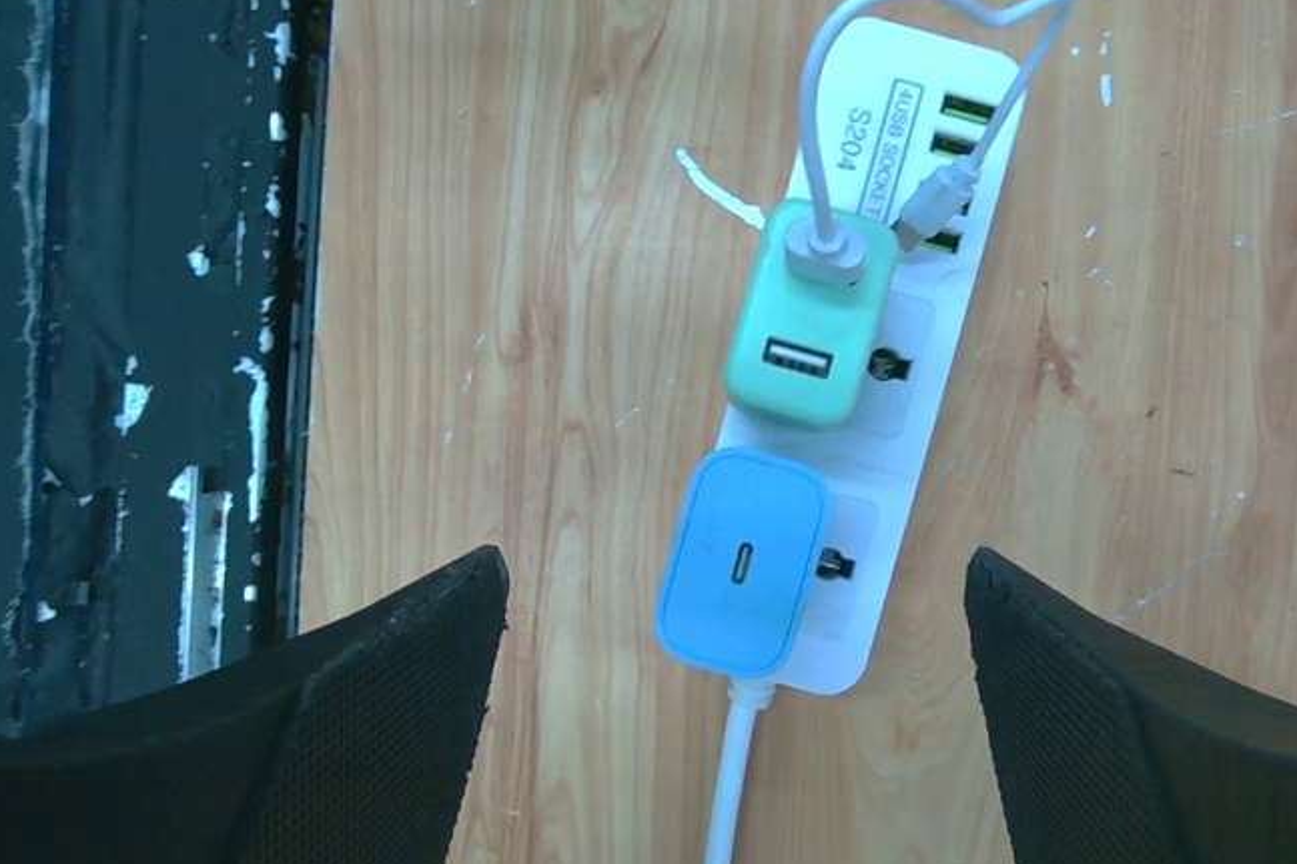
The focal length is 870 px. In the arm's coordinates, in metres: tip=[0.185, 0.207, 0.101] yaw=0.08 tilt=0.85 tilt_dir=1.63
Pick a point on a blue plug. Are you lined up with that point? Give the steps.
Blue plug: pixel (742, 562)
Going straight down, the gripper lands at: (735, 556)
Error right in the image: about 0.002 m
Error up in the image: about -0.001 m
Image right, in the arm's axes = (cos(yaw), sin(yaw)) = (cos(0.08), sin(0.08)) = (0.997, 0.080)
Image up, in the arm's axes = (-sin(yaw), cos(yaw)) = (-0.080, 0.997)
Move = error right * image right + error up * image up = 0.002 * (0.997, 0.080) + (-0.001) * (-0.080, 0.997) = (0.002, -0.001) m
New position = tip + move = (0.185, 0.207) + (0.002, -0.001) = (0.187, 0.206) m
Length of the move = sqrt(0.002^2 + (-0.001)^2) = 0.002 m
Lined up (within 0.02 m)? 0.002 < 0.02, so yes
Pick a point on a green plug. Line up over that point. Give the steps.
Green plug: pixel (810, 343)
Going straight down, the gripper lands at: (735, 556)
Error right in the image: about 0.014 m
Error up in the image: about 0.040 m
Image right, in the arm's axes = (cos(yaw), sin(yaw)) = (cos(0.08), sin(0.08)) = (0.997, 0.080)
Image up, in the arm's axes = (-sin(yaw), cos(yaw)) = (-0.080, 0.997)
Move = error right * image right + error up * image up = 0.014 * (0.997, 0.080) + 0.040 * (-0.080, 0.997) = (0.011, 0.041) m
New position = tip + move = (0.185, 0.207) + (0.011, 0.041) = (0.196, 0.248) m
Length of the move = sqrt(0.011^2 + 0.041^2) = 0.042 m
Lined up already (within 0.02 m)? 0.042 >= 0.02, so no
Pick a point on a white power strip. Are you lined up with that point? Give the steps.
White power strip: pixel (897, 450)
Going straight down, the gripper lands at: (735, 556)
Error right in the image: about 0.038 m
Error up in the image: about 0.020 m
Image right, in the arm's axes = (cos(yaw), sin(yaw)) = (cos(0.08), sin(0.08)) = (0.997, 0.080)
Image up, in the arm's axes = (-sin(yaw), cos(yaw)) = (-0.080, 0.997)
Move = error right * image right + error up * image up = 0.038 * (0.997, 0.080) + 0.020 * (-0.080, 0.997) = (0.036, 0.023) m
New position = tip + move = (0.185, 0.207) + (0.036, 0.023) = (0.221, 0.230) m
Length of the move = sqrt(0.036^2 + 0.023^2) = 0.043 m
Lined up (within 0.02 m)? 0.043 >= 0.02, so no
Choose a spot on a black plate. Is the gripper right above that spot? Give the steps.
Black plate: pixel (107, 379)
Going straight down, the gripper lands at: (735, 556)
Error right in the image: about -0.176 m
Error up in the image: about 0.038 m
Image right, in the arm's axes = (cos(yaw), sin(yaw)) = (cos(0.08), sin(0.08)) = (0.997, 0.080)
Image up, in the arm's axes = (-sin(yaw), cos(yaw)) = (-0.080, 0.997)
Move = error right * image right + error up * image up = -0.176 * (0.997, 0.080) + 0.038 * (-0.080, 0.997) = (-0.179, 0.024) m
New position = tip + move = (0.185, 0.207) + (-0.179, 0.024) = (0.006, 0.231) m
Length of the move = sqrt((-0.179)^2 + 0.024^2) = 0.181 m
Lined up (within 0.02 m)? 0.181 >= 0.02, so no
